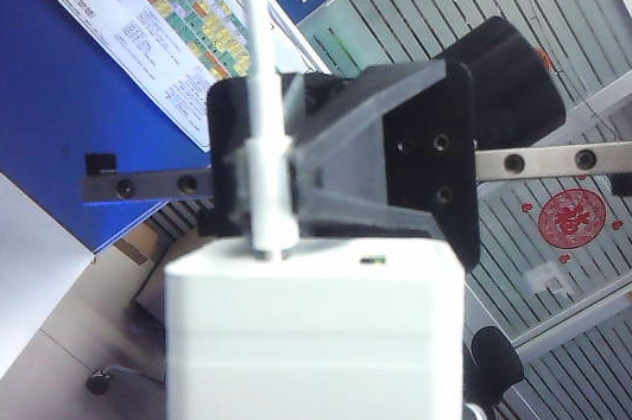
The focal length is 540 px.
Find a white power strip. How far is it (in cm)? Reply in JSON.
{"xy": [315, 360], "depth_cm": 7.1}
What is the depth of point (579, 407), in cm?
325.8
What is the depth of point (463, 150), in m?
0.15
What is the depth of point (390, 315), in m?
0.07
